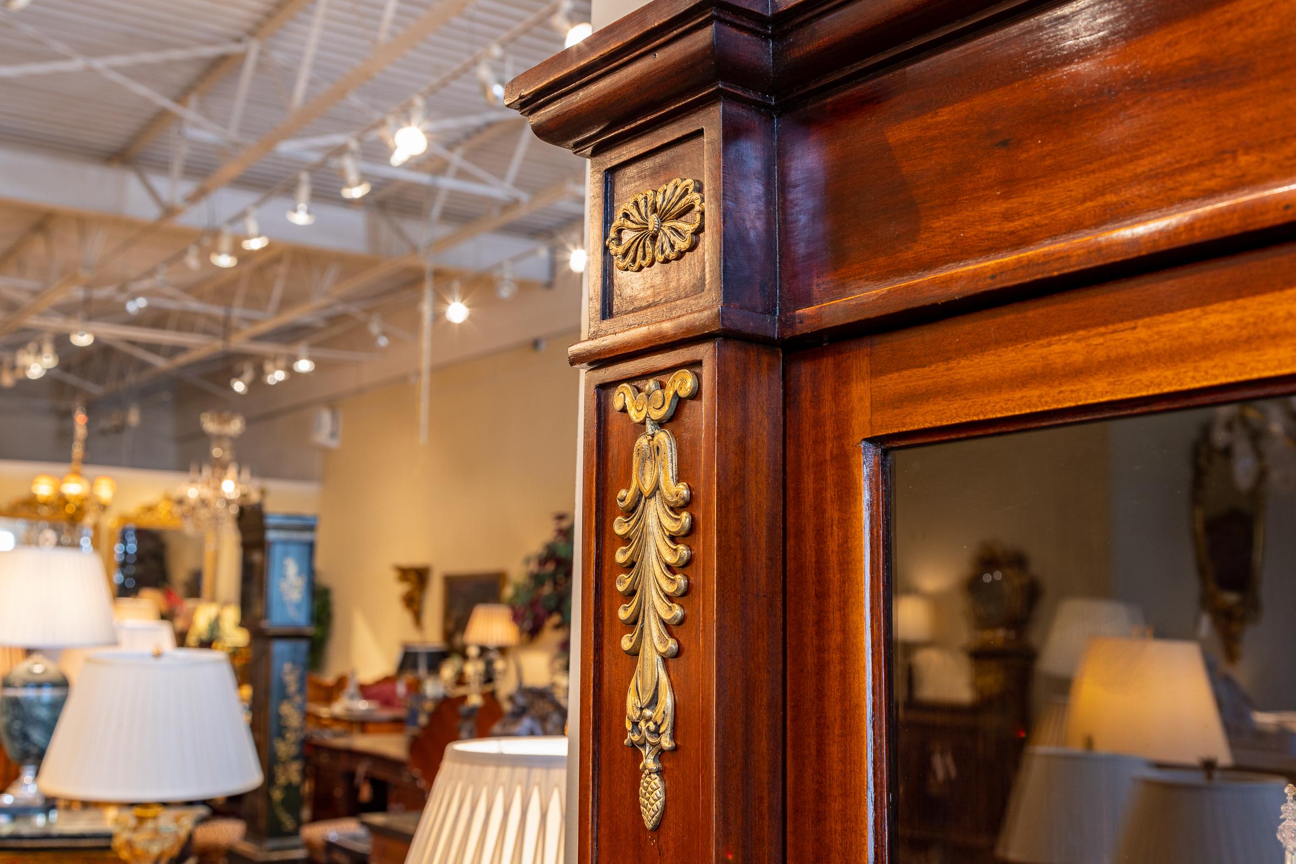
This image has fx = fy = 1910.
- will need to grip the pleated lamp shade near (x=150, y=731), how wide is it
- 0.40 m
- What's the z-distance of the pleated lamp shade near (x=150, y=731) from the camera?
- 3.93 m
